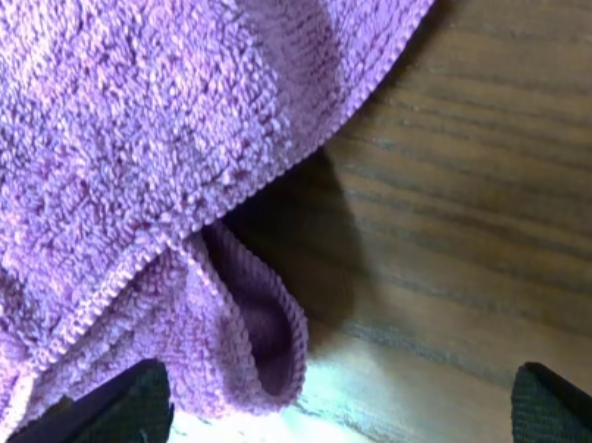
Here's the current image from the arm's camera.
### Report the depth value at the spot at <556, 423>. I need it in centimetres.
~7.3 cm

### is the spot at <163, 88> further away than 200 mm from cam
no

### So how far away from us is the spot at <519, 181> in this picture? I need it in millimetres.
~112 mm

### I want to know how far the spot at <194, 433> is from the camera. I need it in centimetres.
~14.5 cm

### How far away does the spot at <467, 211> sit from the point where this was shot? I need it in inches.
~4.6 in

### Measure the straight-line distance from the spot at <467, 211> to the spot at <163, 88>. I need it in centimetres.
~7.7 cm

